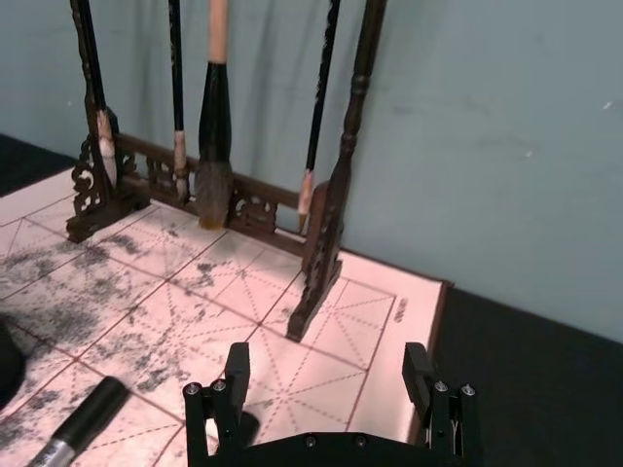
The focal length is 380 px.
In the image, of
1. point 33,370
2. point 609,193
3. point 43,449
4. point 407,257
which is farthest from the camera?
point 407,257

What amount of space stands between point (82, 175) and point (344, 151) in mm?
270

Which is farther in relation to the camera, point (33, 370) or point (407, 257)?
point (407, 257)

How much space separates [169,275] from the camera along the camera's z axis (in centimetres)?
36.3

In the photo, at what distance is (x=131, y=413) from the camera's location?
253 millimetres

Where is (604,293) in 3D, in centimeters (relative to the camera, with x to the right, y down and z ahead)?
(28.8, 5.8, 37.0)

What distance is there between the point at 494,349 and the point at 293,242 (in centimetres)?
20.0

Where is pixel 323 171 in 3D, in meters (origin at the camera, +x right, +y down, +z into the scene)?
(0.015, -0.067, 0.414)

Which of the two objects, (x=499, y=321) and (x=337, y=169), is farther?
(x=499, y=321)

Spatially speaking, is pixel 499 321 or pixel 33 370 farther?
pixel 499 321

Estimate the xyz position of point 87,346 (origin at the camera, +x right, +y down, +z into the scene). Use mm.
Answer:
(-169, 86, 290)

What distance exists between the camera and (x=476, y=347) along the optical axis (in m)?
0.334

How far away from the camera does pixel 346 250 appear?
0.436 m

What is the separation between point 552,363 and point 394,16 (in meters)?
0.327

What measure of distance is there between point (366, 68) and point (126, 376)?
269mm

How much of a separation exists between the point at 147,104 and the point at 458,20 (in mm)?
347

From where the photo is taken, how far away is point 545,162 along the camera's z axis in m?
0.335

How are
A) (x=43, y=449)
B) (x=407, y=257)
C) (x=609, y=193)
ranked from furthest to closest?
(x=407, y=257) > (x=609, y=193) > (x=43, y=449)

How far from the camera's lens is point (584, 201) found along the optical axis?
338 millimetres

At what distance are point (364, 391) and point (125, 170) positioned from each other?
319mm

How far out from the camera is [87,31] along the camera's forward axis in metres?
0.300

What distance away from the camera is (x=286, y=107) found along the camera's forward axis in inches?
15.55

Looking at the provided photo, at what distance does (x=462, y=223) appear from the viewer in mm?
385
